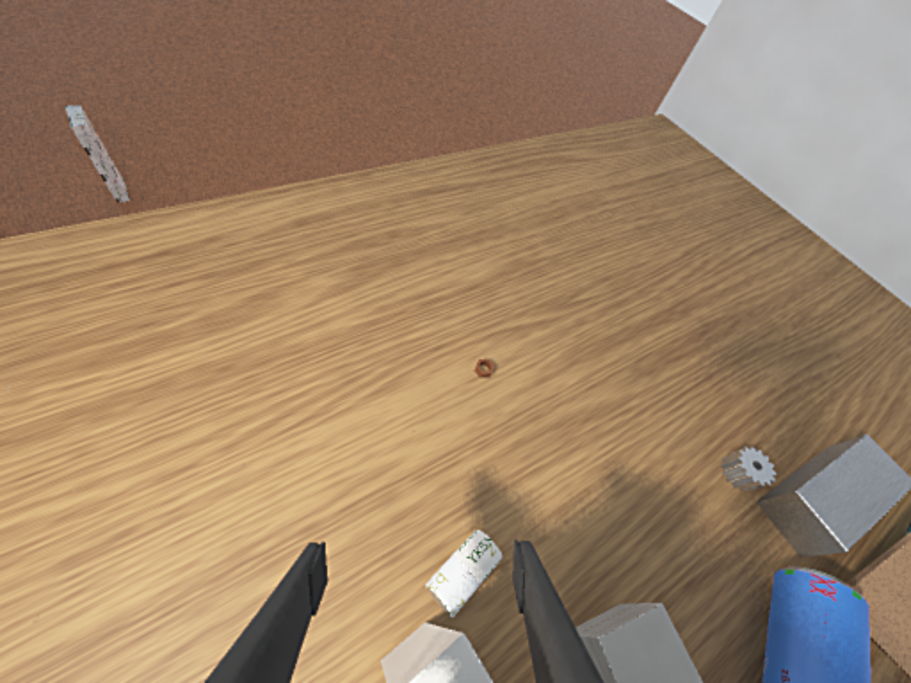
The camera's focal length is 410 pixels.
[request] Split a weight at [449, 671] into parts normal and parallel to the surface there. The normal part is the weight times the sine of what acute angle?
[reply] approx. 90 deg
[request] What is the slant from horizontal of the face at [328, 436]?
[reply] approx. 0 deg
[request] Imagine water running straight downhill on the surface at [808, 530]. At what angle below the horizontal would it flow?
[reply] approx. 90 deg
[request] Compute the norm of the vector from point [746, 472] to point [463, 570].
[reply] approx. 0.262 m
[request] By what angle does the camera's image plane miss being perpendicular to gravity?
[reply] approx. 34 deg
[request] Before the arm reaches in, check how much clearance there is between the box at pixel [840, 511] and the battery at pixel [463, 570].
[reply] approx. 0.246 m
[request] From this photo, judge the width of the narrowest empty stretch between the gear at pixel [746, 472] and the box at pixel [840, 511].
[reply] approx. 0.009 m
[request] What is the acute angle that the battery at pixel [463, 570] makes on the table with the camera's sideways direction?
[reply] approx. 44 deg
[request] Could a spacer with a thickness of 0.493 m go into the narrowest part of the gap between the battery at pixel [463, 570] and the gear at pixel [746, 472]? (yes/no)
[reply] no
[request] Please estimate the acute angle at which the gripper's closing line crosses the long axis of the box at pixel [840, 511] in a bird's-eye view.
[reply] approx. 27 deg
